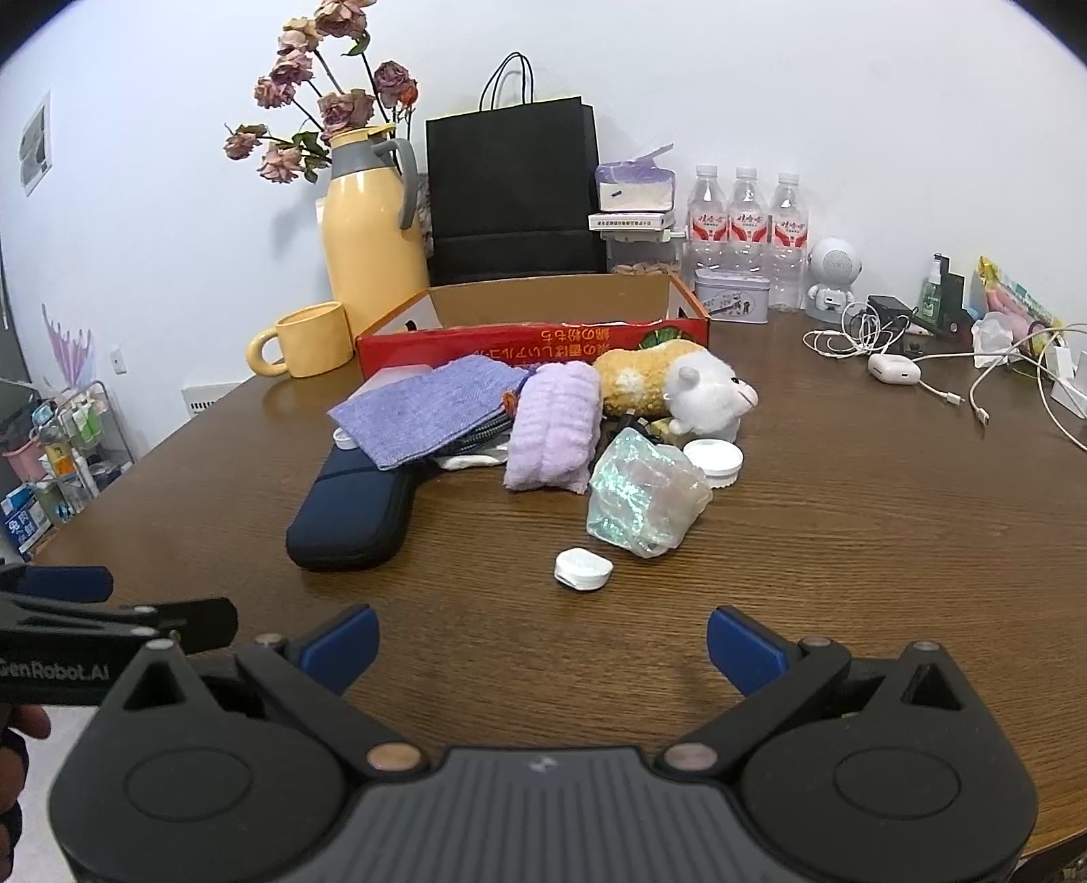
The cloth at 556,424: how wide?
(1) 3.3 inches
(2) 2.1 inches
Answer: 2
Find the distance between the cloth at 556,424 and the camera.
(1) 12.1 inches
(2) 7.3 inches
Answer: 1
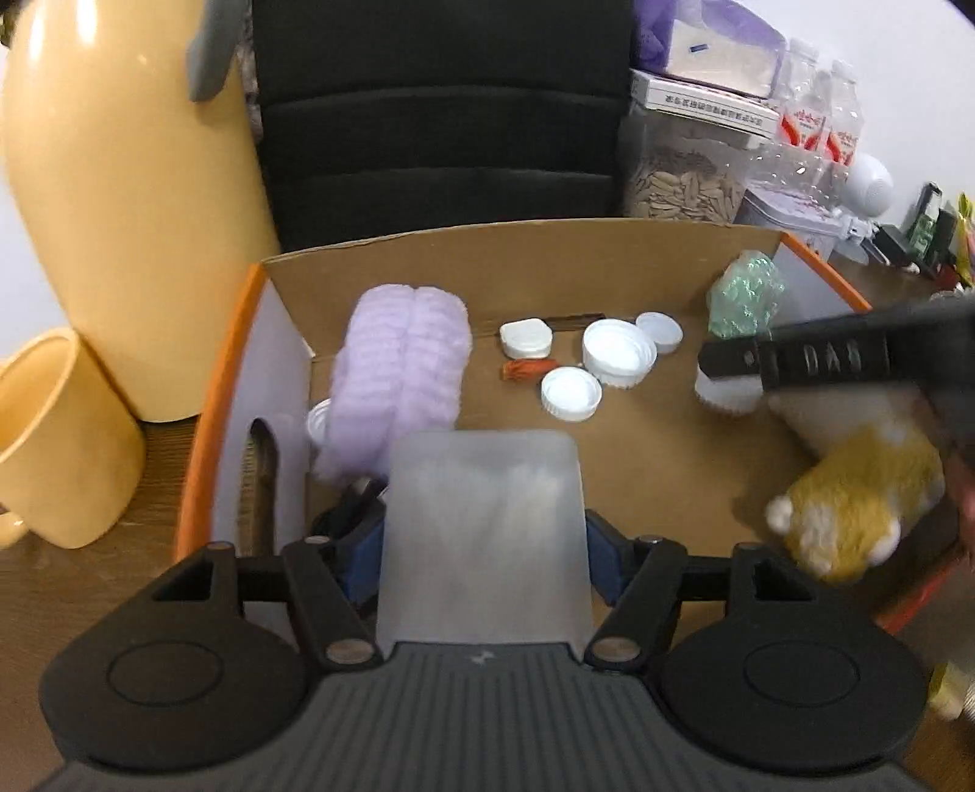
The purple towel at 397,372: how wide?
(1) 2.1 inches
(2) 6.9 inches
(3) 12.6 inches
(4) 3.8 inches
Answer: 1
Find the distance between the yellow thermos jug at 137,185 and the camera.
(1) 9.8 inches
(2) 2.5 inches
(3) 5.0 inches
(4) 19.4 inches
Answer: 3
